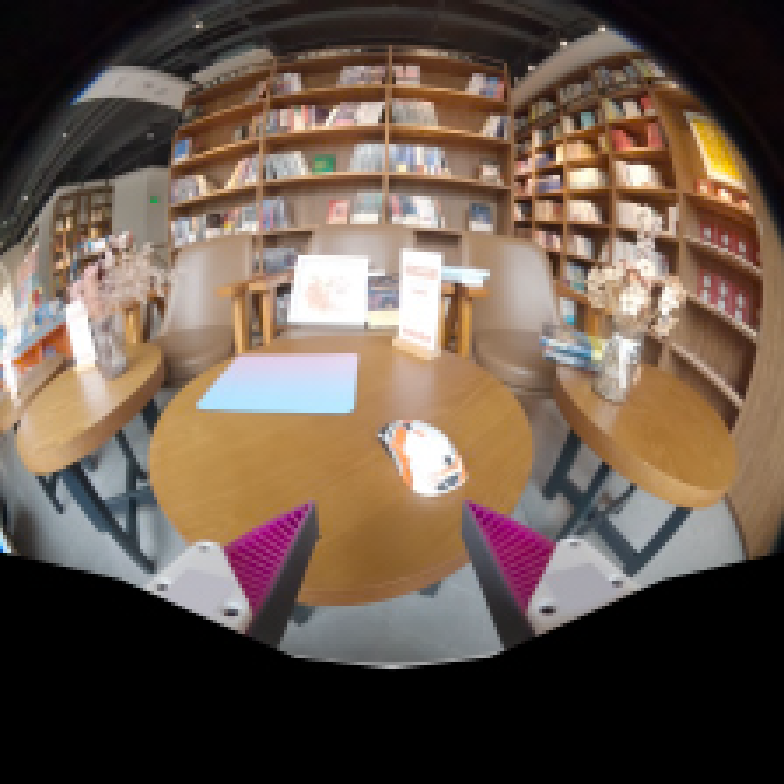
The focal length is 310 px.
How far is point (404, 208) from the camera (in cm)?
173.5
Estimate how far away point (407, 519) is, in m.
0.285
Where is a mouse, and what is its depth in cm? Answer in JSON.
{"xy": [425, 460], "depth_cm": 31.7}
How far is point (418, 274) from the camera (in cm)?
57.5
